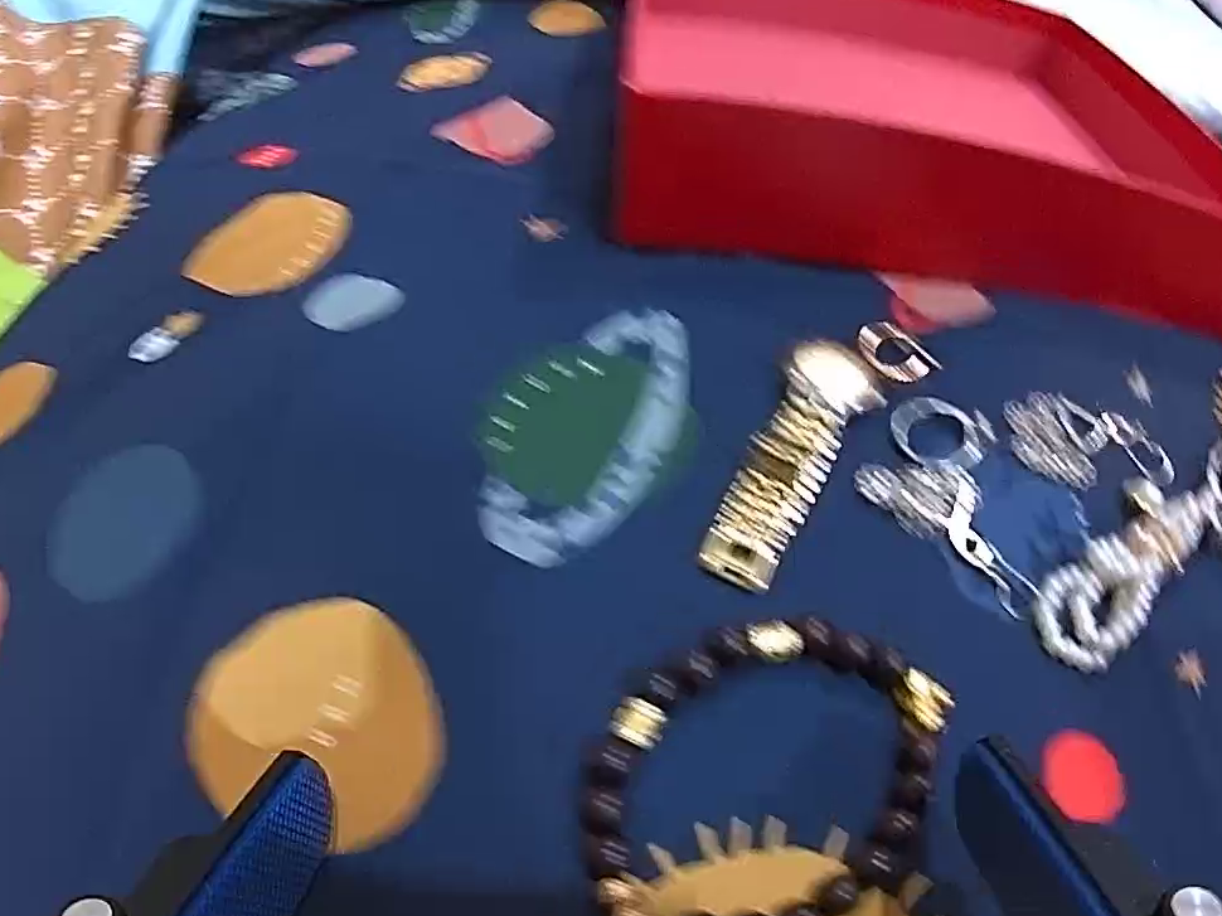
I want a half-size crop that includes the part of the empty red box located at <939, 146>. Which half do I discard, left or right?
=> left
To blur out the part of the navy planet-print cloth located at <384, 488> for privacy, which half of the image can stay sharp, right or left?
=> right
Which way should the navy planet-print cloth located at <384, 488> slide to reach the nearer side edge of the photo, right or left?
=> left
